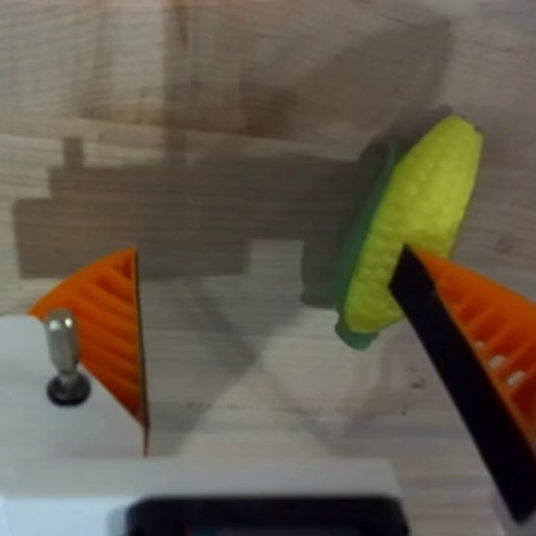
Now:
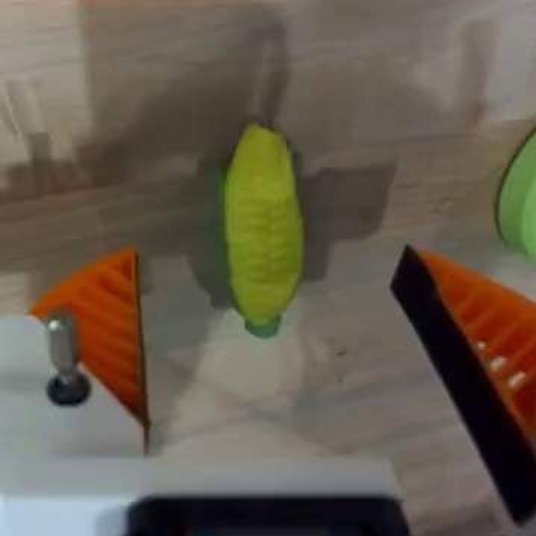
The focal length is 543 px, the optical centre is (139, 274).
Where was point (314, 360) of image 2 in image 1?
[389, 384]
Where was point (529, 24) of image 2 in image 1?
out of view
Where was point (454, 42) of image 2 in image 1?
out of view
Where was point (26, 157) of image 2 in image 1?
[186, 78]
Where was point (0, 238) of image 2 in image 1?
[125, 162]
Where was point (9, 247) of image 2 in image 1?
[131, 175]
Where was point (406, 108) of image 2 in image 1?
out of view
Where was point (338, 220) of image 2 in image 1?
[476, 244]
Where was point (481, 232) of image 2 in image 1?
out of view
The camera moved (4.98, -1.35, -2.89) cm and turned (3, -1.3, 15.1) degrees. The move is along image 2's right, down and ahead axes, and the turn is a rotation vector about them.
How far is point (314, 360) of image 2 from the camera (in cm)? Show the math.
Match in image 1: (389, 384)
Lens distortion: small
Corrected for the turn = (389, 384) rotated by (-3, 1.3, -15.1) degrees = (431, 343)
Shift in x = 431 - 314 = 117 px
Pixels from centre = 431 - 139 = 292 px
Depth = (focal length * move right - pixels from centre * move ahead) / shift = (543 * 4.98 - 292 * (-2.89)) / 117 = (2704.14 - (-843.88)) / 117 = 3548.02 / 117 = 30.3 cm
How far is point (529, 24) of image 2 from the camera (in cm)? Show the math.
Match in image 1: out of view, so can't triangulate
Estimated depth ~ 24.7 cm
